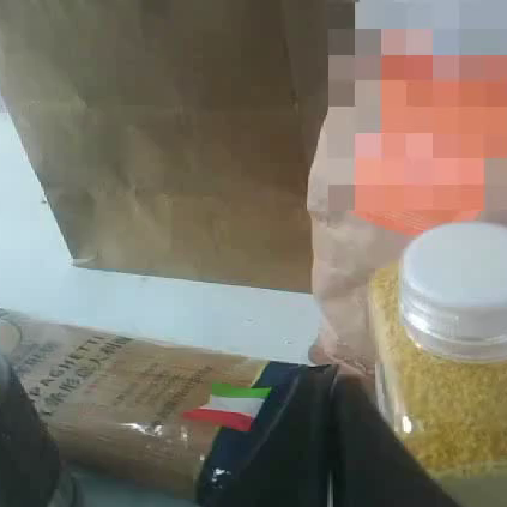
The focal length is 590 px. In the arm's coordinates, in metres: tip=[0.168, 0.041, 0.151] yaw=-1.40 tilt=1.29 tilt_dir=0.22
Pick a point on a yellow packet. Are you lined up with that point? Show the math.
Yellow packet: pixel (483, 396)
Spot straight below the gripper: below the image
Offset right in the image ≈ 0.038 m
Offset up in the image ≈ 0.031 m
Image right, in the arm's axes = (cos(yaw), sin(yaw)) = (cos(-1.40), sin(-1.40)) = (0.170, -0.985)
Image up, in the arm's axes = (-sin(yaw), cos(yaw)) = (0.985, 0.170)
Move = offset right × image right + offset up × image up = 0.038 × (0.170, -0.985) + 0.031 × (0.985, 0.170) = (0.037, -0.032) m
Goal = tip + move = (0.168, 0.041) + (0.037, -0.032) = (0.205, 0.009) m
Length of the move = √(0.037² + (-0.032)²) = 0.049 m
Lined up (within 0.02 m)? 0.049 ≥ 0.02, so no
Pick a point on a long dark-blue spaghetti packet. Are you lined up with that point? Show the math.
Long dark-blue spaghetti packet: pixel (125, 391)
Spot straight below the gripper: below the image
Offset right in the image ≈ -0.139 m
Offset up in the image ≈ 0.158 m
Image right, in the arm's axes = (cos(yaw), sin(yaw)) = (cos(-1.40), sin(-1.40)) = (0.170, -0.985)
Image up, in the arm's axes = (-sin(yaw), cos(yaw)) = (0.985, 0.170)
Move = offset right × image right + offset up × image up = -0.139 × (0.170, -0.985) + 0.158 × (0.985, 0.170) = (0.132, 0.164) m
Goal = tip + move = (0.168, 0.041) + (0.132, 0.164) = (0.300, 0.205) m
Length of the move = √(0.132² + 0.164²) = 0.211 m
Lined up (within 0.02 m)? 0.211 ≥ 0.02, so no
